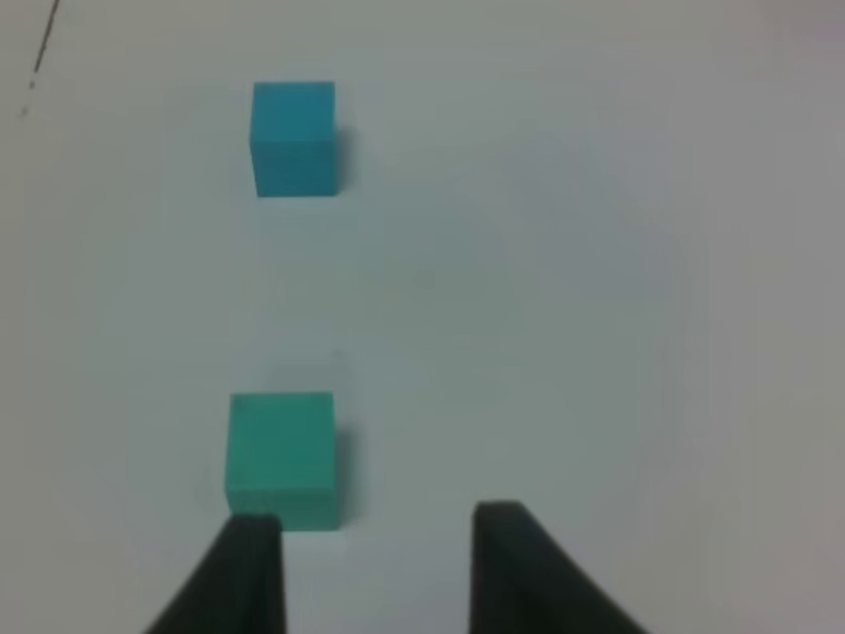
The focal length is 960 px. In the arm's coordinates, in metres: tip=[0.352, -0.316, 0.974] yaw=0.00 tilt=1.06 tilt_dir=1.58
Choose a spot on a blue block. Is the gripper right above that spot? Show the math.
Blue block: at (295, 138)
Where the gripper would land: below the picture
Error right in the picture ≈ -0.023 m
Error up in the picture ≈ 0.295 m
Picture right, in the arm's axes = (cos(yaw), sin(yaw)) = (cos(0.00), sin(0.00)) = (1.000, 0.000)
Picture up, in the arm's axes = (-sin(yaw), cos(yaw)) = (0.000, 1.000)
Move = error right * picture right + error up * picture up = -0.023 * (1.000, 0.000) + 0.295 * (0.000, 1.000) = (-0.023, 0.295) m
New position = tip + move = (0.352, -0.316) + (-0.023, 0.295) = (0.329, -0.021) m
Length of the move = sqrt((-0.023)^2 + 0.295^2) = 0.296 m
Lined up (within 0.02 m)? 0.296 >= 0.02, so no
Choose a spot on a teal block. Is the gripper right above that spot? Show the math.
Teal block: at (281, 459)
Where the gripper would land: below the picture
Error right in the picture ≈ -0.026 m
Error up in the picture ≈ 0.127 m
Picture right, in the arm's axes = (cos(yaw), sin(yaw)) = (cos(0.00), sin(0.00)) = (1.000, 0.000)
Picture up, in the arm's axes = (-sin(yaw), cos(yaw)) = (0.000, 1.000)
Move = error right * picture right + error up * picture up = -0.026 * (1.000, 0.000) + 0.127 * (0.000, 1.000) = (-0.026, 0.127) m
New position = tip + move = (0.352, -0.316) + (-0.026, 0.127) = (0.326, -0.189) m
Length of the move = sqrt((-0.026)^2 + 0.127^2) = 0.130 m
Lined up (within 0.02 m)? 0.130 >= 0.02, so no
